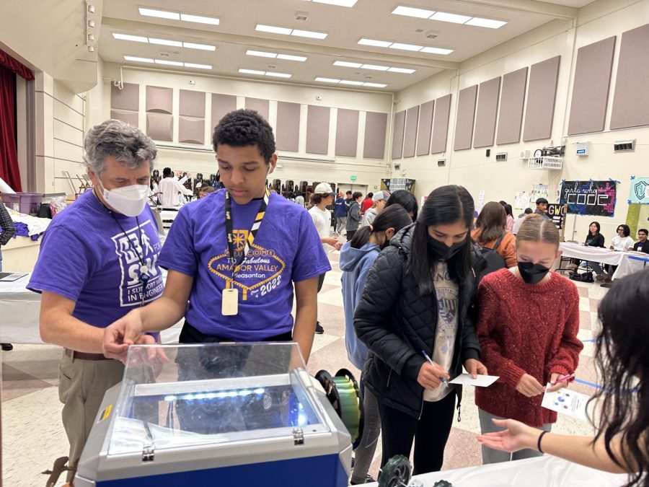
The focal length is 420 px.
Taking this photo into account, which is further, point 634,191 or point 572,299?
point 634,191

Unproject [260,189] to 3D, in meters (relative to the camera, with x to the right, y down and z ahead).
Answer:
(-0.19, -0.16, 1.25)

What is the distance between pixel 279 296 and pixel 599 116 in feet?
32.1

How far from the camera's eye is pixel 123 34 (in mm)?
12148

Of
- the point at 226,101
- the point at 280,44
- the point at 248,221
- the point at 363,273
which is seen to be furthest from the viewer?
the point at 226,101

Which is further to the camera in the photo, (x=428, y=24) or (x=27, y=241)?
(x=428, y=24)

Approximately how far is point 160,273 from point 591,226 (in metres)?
9.21

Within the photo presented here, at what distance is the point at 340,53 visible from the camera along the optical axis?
12625 mm

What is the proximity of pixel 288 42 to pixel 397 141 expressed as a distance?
6.49 metres

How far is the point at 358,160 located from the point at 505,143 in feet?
23.1

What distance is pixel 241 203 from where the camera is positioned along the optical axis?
4.12 feet

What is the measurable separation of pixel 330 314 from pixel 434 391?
3537 mm

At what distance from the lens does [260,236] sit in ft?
4.09

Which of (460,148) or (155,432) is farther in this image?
(460,148)

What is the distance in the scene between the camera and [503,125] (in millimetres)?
11289

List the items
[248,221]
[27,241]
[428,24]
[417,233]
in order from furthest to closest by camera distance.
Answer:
[428,24] > [27,241] > [417,233] > [248,221]

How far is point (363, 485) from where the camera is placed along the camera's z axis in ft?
3.67

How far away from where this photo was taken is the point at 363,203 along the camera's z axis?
562 inches

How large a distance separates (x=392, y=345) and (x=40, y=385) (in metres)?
2.81

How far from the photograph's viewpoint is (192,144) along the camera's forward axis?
628 inches

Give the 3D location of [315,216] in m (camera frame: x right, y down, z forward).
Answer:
(-0.10, -0.31, 4.82)

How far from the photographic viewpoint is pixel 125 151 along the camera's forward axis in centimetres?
126

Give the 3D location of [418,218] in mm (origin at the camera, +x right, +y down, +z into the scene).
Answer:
(347, -93, 1560)
